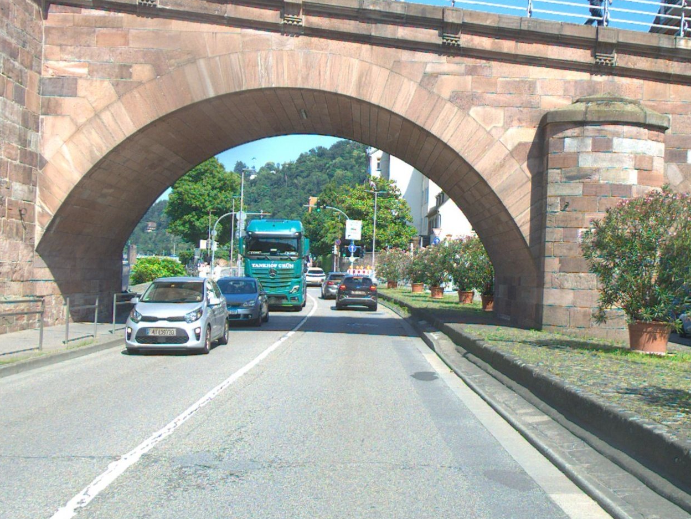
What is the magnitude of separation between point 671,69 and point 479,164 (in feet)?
16.0

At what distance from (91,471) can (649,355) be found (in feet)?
35.8

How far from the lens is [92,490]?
635 cm

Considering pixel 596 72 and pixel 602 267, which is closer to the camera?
pixel 602 267

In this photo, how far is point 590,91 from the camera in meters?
20.7

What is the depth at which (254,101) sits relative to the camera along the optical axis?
22.2 meters

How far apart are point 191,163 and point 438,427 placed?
19.2m

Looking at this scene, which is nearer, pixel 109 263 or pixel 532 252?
pixel 532 252

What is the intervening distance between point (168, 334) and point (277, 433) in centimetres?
908

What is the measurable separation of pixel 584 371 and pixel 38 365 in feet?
29.5

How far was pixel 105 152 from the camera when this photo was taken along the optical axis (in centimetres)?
2099

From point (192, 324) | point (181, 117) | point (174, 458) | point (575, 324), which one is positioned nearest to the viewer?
point (174, 458)

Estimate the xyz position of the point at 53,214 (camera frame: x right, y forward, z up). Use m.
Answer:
(-6.79, 20.99, 0.99)

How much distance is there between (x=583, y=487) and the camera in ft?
22.1

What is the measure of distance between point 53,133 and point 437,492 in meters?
17.0

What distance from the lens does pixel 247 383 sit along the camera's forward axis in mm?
12905

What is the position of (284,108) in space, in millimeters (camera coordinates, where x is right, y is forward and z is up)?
(-1579, 23444, 3729)

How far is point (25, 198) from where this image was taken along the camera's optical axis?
20.3m

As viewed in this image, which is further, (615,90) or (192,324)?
(615,90)

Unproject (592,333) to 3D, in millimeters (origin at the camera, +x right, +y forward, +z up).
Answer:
(5418, 19461, -1543)

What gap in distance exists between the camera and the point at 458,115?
20.8 m

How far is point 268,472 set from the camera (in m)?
7.18

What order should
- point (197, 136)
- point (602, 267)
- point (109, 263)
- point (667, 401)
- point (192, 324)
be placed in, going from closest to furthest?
1. point (667, 401)
2. point (602, 267)
3. point (192, 324)
4. point (197, 136)
5. point (109, 263)
